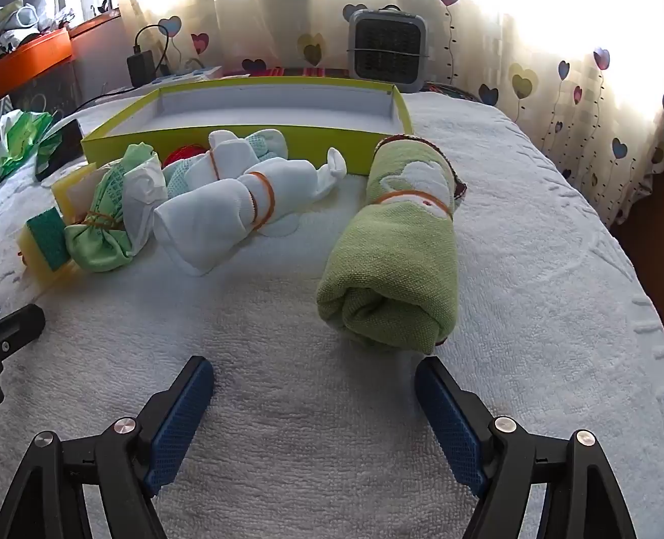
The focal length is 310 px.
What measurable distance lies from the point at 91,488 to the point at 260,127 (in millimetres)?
215

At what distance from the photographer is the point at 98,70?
17.47 inches

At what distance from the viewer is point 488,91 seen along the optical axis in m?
0.463

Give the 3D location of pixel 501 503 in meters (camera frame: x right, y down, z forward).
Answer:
(0.037, 0.048, 0.045)

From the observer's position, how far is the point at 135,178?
135 millimetres

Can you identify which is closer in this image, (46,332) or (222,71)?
(46,332)

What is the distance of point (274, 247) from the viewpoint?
16.1cm

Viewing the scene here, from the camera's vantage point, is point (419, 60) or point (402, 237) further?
point (419, 60)

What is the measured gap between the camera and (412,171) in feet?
0.442

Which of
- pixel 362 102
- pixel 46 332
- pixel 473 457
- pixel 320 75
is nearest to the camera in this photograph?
pixel 473 457

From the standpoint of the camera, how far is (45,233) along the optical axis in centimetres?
11.6

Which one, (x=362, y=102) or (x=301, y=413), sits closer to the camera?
(x=301, y=413)

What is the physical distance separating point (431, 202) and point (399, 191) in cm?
1.5

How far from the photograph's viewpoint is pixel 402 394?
0.110m

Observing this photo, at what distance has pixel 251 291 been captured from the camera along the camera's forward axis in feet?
0.461

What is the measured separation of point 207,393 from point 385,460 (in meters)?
0.068

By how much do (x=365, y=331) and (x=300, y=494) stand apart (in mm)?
62

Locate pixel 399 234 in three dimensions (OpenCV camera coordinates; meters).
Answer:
(0.024, -0.013, 0.110)

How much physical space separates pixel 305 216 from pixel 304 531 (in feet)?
0.511

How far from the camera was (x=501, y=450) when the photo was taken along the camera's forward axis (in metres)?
0.062

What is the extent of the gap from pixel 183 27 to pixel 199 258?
1.871ft

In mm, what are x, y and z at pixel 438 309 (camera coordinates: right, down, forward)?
(36, 13, 100)

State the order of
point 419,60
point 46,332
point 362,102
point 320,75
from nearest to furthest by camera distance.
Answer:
point 46,332 < point 362,102 < point 419,60 < point 320,75
